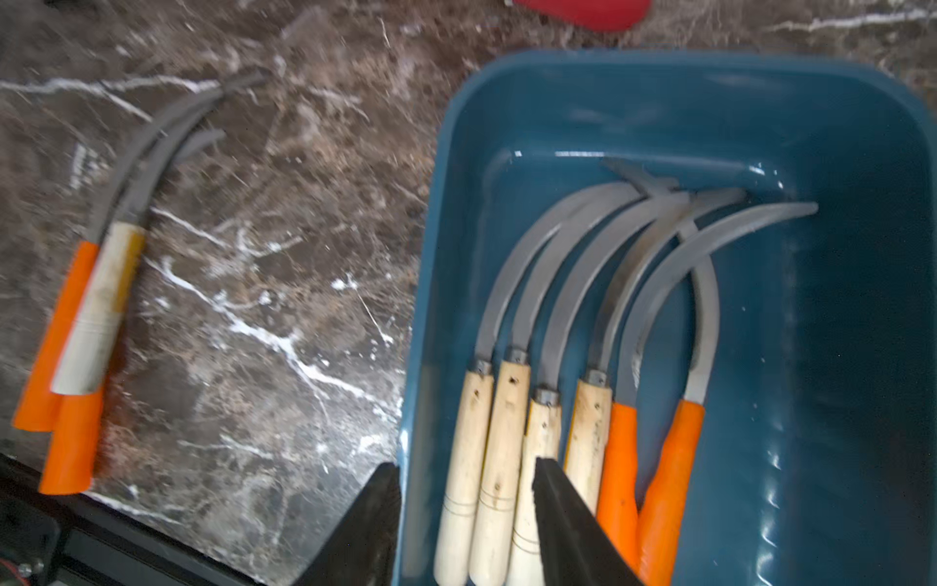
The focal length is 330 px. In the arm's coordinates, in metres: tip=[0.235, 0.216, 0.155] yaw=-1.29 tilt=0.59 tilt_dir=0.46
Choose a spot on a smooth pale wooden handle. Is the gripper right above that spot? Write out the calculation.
Smooth pale wooden handle: at (505, 432)
Spot straight below the gripper: (491, 396)
Gap right in the image ≈ 0.009 m
Gap up in the image ≈ -0.020 m
Image right, in the arm's axes = (cos(yaw), sin(yaw)) = (cos(-1.29), sin(-1.29)) = (0.277, -0.961)
Image up, in the arm's axes = (-sin(yaw), cos(yaw)) = (0.961, 0.277)
Move = gap right × image right + gap up × image up = 0.009 × (0.277, -0.961) + (-0.020) × (0.961, 0.277) = (-0.017, -0.014) m
Goal = tip + move = (0.235, 0.216) + (-0.017, -0.014) = (0.218, 0.202) m
Distance to move = √((-0.017)² + (-0.014)²) = 0.022 m
Lined up (within 0.02 m)? 0.022 ≥ 0.02, so no
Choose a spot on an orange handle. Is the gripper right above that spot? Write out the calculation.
Orange handle: at (665, 499)
Spot straight below the gripper: (491, 396)
Gap right in the image ≈ 0.107 m
Gap up in the image ≈ -0.056 m
Image right, in the arm's axes = (cos(yaw), sin(yaw)) = (cos(-1.29), sin(-1.29)) = (0.277, -0.961)
Image up, in the arm's axes = (-sin(yaw), cos(yaw)) = (0.961, 0.277)
Move = gap right × image right + gap up × image up = 0.107 × (0.277, -0.961) + (-0.056) × (0.961, 0.277) = (-0.024, -0.118) m
Goal = tip + move = (0.235, 0.216) + (-0.024, -0.118) = (0.211, 0.098) m
Distance to move = √((-0.024)² + (-0.118)²) = 0.120 m
Lined up (within 0.02 m)? 0.120 ≥ 0.02, so no
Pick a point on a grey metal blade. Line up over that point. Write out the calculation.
Grey metal blade: at (759, 216)
Spot straight below the gripper: (491, 396)
Gap right in the image ≈ 0.171 m
Gap up in the image ≈ 0.109 m
Image right, in the arm's axes = (cos(yaw), sin(yaw)) = (cos(-1.29), sin(-1.29)) = (0.277, -0.961)
Image up, in the arm's axes = (-sin(yaw), cos(yaw)) = (0.961, 0.277)
Move = gap right × image right + gap up × image up = 0.171 × (0.277, -0.961) + 0.109 × (0.961, 0.277) = (0.152, -0.134) m
Goal = tip + move = (0.235, 0.216) + (0.152, -0.134) = (0.387, 0.082) m
Distance to move = √(0.152² + (-0.134)²) = 0.203 m
Lined up before the move (within 0.02 m)? 0.203 ≥ 0.02, so no
